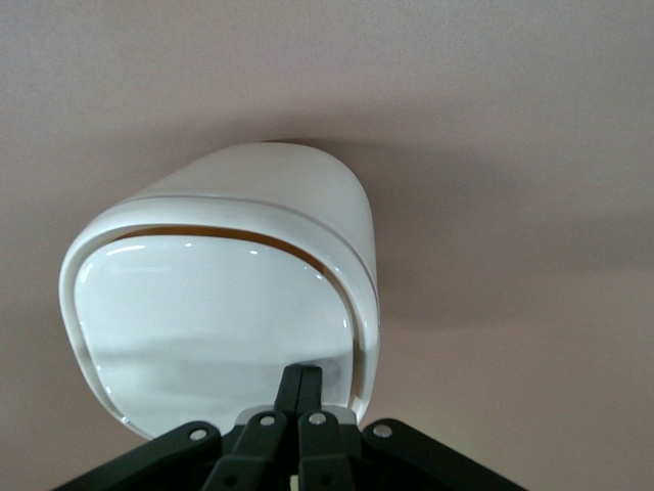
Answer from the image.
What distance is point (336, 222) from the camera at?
0.155m, roughly.
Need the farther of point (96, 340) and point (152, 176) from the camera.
Point (152, 176) is farther.
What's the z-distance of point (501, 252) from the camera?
Depth: 0.276m.
